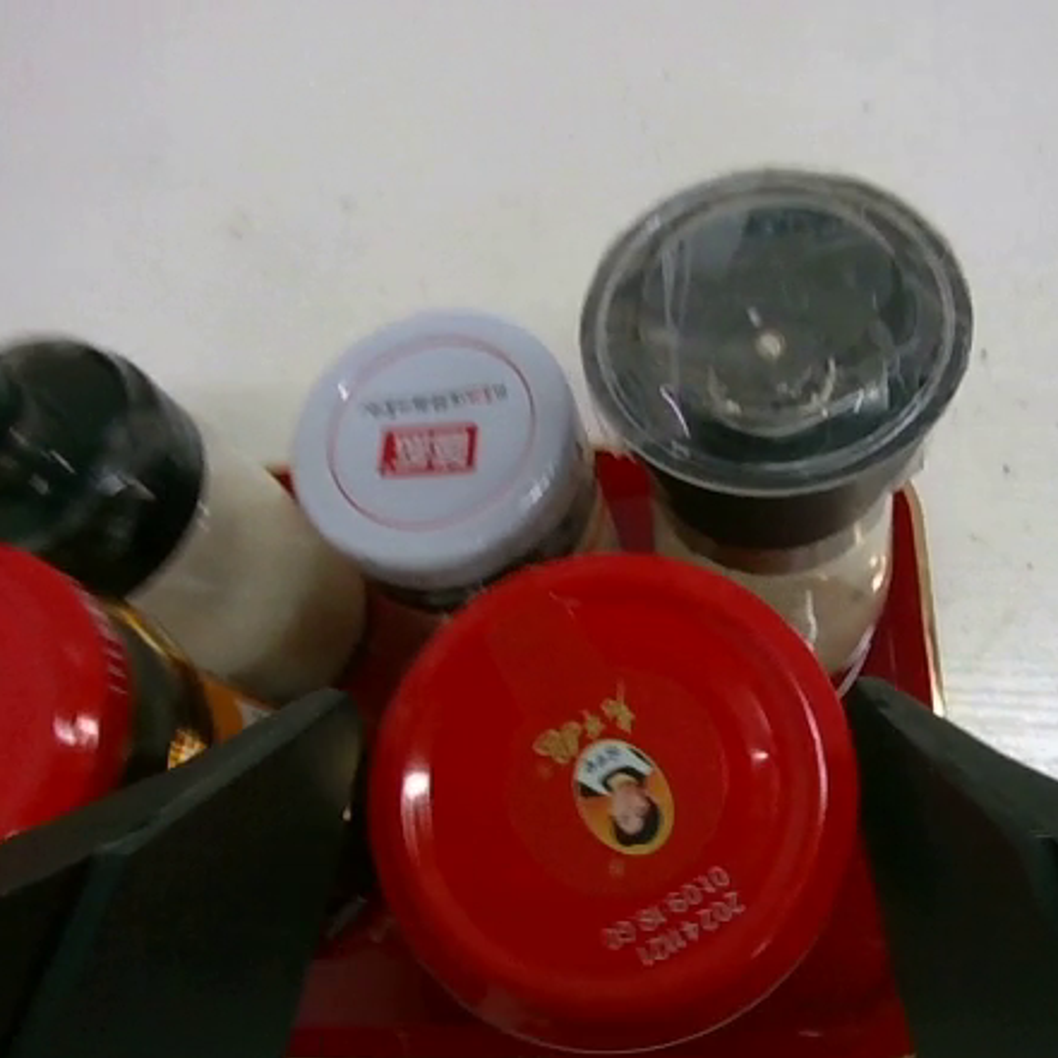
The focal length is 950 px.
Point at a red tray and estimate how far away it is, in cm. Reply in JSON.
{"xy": [373, 1013], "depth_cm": 24.6}
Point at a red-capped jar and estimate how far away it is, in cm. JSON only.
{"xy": [612, 778], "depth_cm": 11.8}
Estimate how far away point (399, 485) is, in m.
0.192
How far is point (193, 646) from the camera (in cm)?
22.5
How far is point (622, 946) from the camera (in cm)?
11.0
